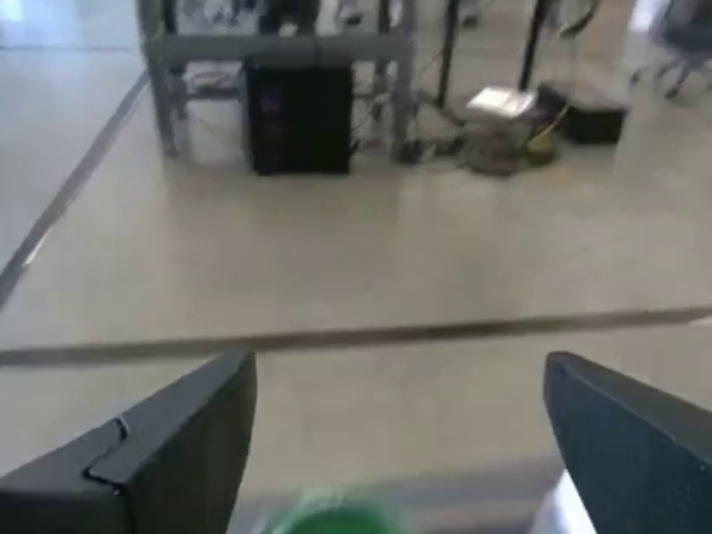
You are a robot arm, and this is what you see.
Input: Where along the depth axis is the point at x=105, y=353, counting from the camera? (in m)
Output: About 1.570 metres.
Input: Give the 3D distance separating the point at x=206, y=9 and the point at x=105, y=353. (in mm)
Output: About 2025 millimetres.
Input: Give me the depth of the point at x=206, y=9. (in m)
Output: Close to 2.848 metres.
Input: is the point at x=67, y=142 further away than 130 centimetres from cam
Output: yep
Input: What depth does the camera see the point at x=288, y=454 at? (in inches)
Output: Somewhere near 51.2 inches.
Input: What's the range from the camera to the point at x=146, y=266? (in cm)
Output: It's about 194.1 centimetres away.
